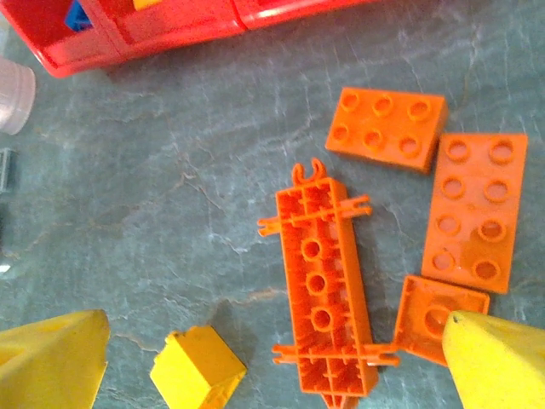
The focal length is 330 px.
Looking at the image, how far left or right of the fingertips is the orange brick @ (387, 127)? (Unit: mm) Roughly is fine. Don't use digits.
fifty millimetres right
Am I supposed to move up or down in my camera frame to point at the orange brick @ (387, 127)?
up
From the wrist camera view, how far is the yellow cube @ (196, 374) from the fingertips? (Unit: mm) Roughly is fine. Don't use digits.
one hundred nine millimetres
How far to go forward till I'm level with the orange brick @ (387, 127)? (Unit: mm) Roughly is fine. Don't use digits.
eighty-one millimetres
